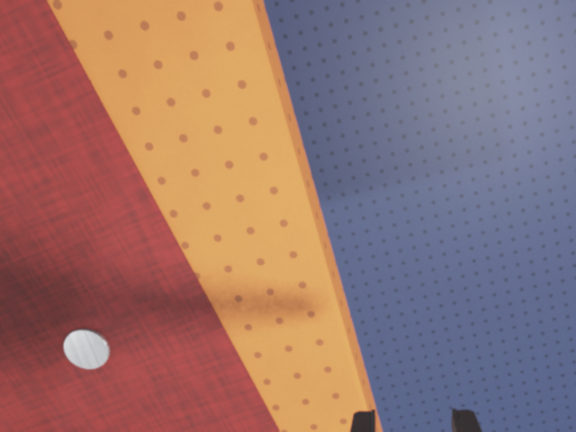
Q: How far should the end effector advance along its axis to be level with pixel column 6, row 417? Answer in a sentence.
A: Only counting the approach direction, pixel column 6, row 417 is forward of the fingertip plane by 3.0 in.
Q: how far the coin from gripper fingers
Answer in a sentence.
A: From the end effector fingertips to the coin it is 6.7 in.
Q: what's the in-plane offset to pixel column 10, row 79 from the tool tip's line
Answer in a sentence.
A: The in-plane displacement between the gripper axis and pixel column 10, row 79 amounts to 6.5 in left and 4.1 in up.
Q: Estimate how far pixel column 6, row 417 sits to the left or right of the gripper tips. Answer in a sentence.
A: Seen from the wrist camera, pixel column 6, row 417 is offset from the fingertips by 7.9 in left.
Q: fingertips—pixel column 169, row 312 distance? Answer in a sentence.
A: From the end effector fingertips to pixel column 169, row 312 it is 5.3 in.
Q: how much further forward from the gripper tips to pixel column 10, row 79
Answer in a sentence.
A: Depth-wise, along the approach, pixel column 10, row 79 lies in front of the fingers by 3.1 in.
